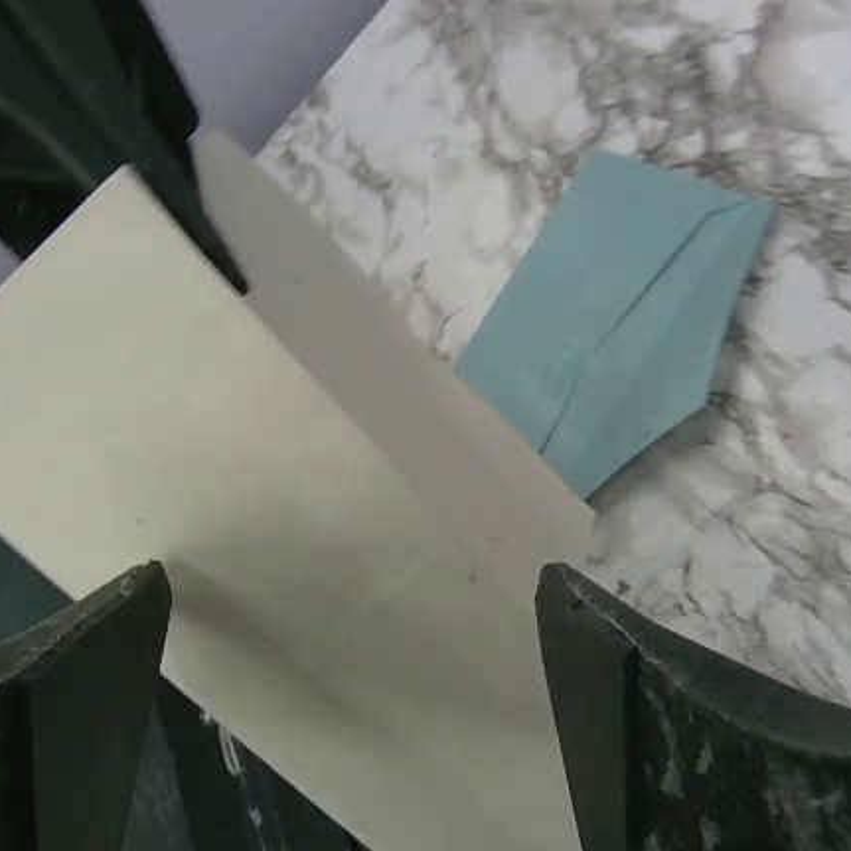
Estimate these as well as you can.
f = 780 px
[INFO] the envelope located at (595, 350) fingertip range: 13 inches.
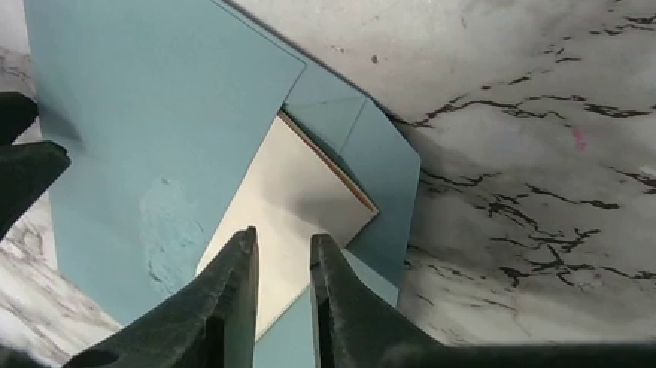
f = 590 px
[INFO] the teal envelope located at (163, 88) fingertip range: 2 inches.
